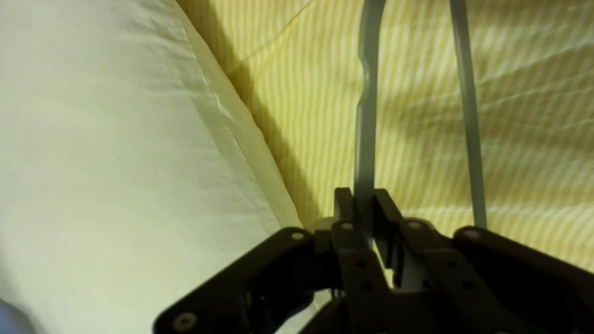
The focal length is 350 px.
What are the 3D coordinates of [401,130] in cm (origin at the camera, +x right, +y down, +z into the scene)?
(9.2, -3.2, 30.9)

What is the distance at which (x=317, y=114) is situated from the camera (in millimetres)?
335

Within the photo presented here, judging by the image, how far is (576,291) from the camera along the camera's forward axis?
0.09 m

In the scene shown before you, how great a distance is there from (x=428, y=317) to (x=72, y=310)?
339 millimetres

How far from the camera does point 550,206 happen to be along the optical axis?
11.48 inches

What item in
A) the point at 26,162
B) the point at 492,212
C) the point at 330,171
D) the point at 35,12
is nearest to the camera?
the point at 35,12

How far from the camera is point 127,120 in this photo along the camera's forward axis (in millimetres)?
257

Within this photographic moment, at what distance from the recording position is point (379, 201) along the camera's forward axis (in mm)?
153

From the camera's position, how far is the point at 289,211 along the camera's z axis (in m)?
0.34

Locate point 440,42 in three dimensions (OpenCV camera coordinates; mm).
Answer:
(110, -95, 266)

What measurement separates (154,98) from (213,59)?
0.08 m

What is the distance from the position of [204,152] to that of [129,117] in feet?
0.19

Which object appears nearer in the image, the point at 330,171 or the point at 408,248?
the point at 408,248

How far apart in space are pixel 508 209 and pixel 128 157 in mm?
318

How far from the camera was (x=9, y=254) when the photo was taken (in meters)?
0.31

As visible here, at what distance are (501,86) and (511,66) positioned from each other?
0.049 feet

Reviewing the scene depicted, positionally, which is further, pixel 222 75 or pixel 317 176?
pixel 317 176

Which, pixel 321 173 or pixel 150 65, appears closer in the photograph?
pixel 150 65

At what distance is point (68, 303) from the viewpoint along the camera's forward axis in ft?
1.02

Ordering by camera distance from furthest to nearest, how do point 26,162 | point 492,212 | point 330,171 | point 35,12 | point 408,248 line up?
point 330,171 > point 492,212 > point 26,162 > point 35,12 > point 408,248

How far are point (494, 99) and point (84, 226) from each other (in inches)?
13.20

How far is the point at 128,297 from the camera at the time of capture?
290 mm

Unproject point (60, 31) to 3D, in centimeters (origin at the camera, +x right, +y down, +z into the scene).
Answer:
(-16.3, -9.4, 24.3)
